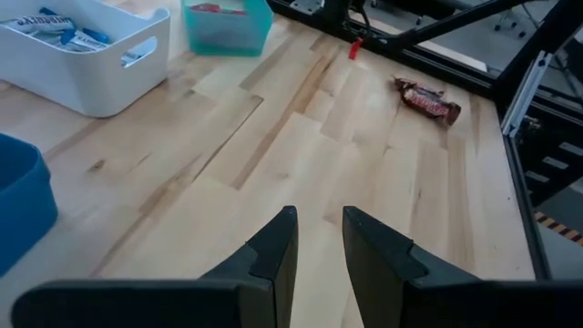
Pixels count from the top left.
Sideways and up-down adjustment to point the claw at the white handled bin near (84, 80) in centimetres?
Depth aside, aligning with the white handled bin needs a move of 20.7cm left and 3.8cm up.
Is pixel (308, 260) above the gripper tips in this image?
No.
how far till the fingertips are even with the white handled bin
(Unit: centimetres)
Counting only the direction the gripper points, the white handled bin is ahead of the jaw tips by 18.7cm.
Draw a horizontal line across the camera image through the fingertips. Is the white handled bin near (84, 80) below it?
No.
